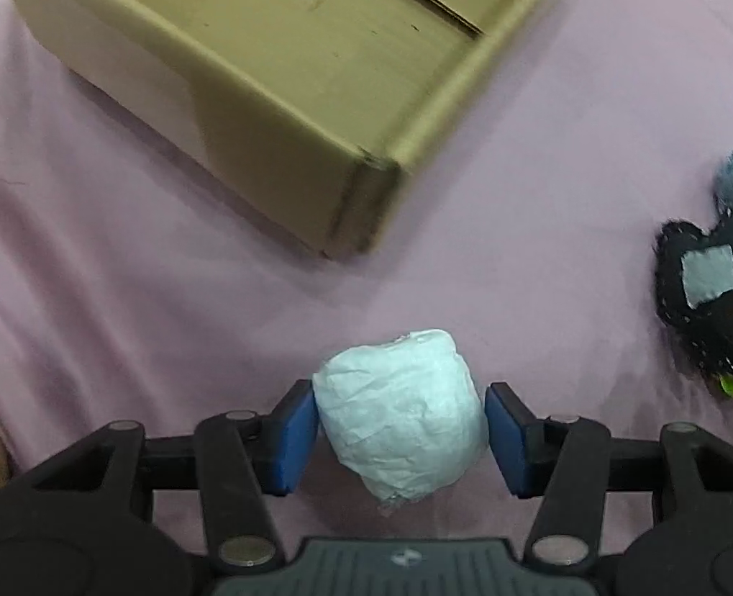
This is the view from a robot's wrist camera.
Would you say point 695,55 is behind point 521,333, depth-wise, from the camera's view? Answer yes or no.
yes
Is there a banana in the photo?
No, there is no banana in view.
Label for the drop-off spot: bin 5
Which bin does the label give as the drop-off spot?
Bin 5
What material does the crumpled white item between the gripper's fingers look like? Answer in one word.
Paper
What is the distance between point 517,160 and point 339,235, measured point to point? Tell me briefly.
The estimated distance from point 339,235 to point 517,160 is 3.9 inches.
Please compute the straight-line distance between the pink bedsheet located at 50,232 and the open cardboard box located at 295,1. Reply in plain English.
Straight-line distance, the pink bedsheet located at 50,232 to the open cardboard box located at 295,1: 5.4 inches.
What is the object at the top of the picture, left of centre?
A cardboard box
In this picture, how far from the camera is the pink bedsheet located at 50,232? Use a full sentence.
The z-distance from the camera to the pink bedsheet located at 50,232 is 7.0 inches.
